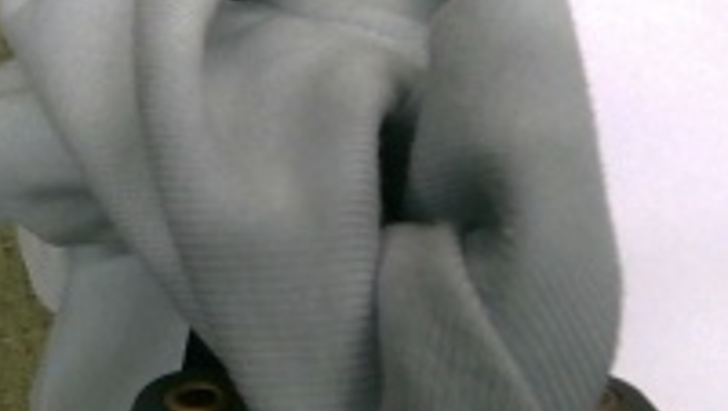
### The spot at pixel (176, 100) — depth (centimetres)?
7.3 cm

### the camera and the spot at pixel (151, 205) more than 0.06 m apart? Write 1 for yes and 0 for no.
1

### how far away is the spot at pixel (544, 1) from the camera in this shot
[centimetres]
7.6 cm

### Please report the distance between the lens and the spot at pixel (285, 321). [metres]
0.072 m

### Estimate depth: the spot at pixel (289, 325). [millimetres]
72 mm

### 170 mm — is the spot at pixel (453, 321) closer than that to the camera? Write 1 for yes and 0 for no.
1

